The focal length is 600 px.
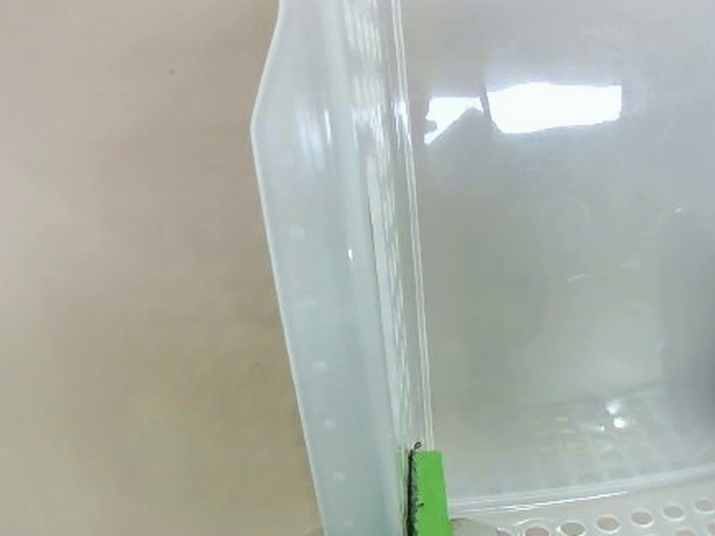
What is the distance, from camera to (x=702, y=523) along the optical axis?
160 mm

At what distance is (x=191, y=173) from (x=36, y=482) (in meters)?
0.164

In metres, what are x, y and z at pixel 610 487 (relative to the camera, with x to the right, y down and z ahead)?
(0.091, 0.078, 0.191)

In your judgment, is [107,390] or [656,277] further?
[107,390]

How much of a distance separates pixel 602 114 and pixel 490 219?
0.044 metres

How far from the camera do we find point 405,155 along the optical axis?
162mm

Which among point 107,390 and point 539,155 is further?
point 107,390

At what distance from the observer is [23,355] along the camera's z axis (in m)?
0.206

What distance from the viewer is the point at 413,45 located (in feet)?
0.501

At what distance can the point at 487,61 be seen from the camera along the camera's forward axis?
0.500 feet

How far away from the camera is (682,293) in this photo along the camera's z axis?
0.546 ft

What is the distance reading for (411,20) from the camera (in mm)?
150

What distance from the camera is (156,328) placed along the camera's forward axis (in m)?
0.193

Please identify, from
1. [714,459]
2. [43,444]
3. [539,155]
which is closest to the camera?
[539,155]

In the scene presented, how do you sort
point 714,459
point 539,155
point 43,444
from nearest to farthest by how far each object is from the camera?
point 539,155
point 714,459
point 43,444

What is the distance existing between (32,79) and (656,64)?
0.191 m

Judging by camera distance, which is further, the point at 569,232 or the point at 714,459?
the point at 714,459

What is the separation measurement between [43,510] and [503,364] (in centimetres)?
21.6

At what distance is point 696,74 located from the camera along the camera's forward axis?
0.474 ft

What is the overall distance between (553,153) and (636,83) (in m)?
0.032

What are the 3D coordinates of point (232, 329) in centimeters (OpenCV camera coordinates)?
(-4.1, 2.0, 19.0)

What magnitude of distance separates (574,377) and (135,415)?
156mm

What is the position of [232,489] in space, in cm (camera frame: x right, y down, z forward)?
(-4.8, 8.3, 21.3)
